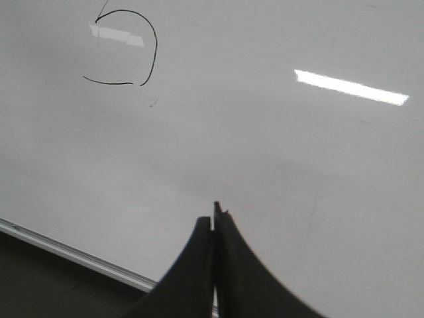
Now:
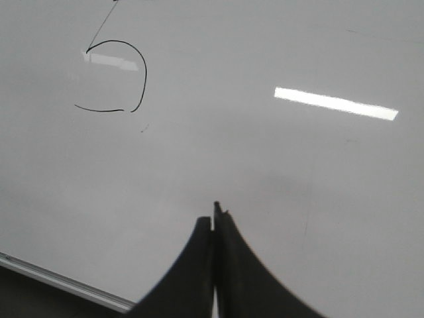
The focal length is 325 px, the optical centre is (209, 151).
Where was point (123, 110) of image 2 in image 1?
[132, 83]
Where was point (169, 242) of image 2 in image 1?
[174, 217]
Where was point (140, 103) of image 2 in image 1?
[149, 76]
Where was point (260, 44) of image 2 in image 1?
[275, 22]
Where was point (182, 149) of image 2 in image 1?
[190, 126]
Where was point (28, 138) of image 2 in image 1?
[34, 107]
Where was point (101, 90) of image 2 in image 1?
[109, 62]
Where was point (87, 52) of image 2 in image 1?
[96, 21]
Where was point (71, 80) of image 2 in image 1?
[80, 50]
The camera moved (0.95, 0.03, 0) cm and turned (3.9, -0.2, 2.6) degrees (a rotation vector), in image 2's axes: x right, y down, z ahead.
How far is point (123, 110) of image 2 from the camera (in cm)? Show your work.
In image 1: (132, 83)
Lens distortion: small
Corrected for the turn = (132, 83) rotated by (-3.9, 0.2, -2.6) degrees = (132, 109)
Shift in x = 132 - 123 = 9 px, too small to triangulate
Depth by eye: about 37.6 cm
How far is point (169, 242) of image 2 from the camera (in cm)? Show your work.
In image 1: (174, 217)
Lens distortion: small
Corrected for the turn = (174, 217) rotated by (-3.9, 0.2, -2.6) degrees = (178, 242)
Shift in x = 178 - 169 = 9 px, too small to triangulate
Depth by eye: about 37.7 cm
